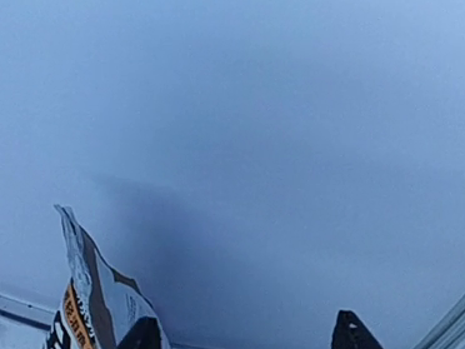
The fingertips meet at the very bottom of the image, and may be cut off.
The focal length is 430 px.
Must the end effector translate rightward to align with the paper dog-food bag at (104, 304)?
nope
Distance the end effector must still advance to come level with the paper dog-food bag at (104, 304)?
9 cm
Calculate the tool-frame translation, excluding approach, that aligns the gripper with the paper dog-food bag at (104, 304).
8 cm left and 10 cm down
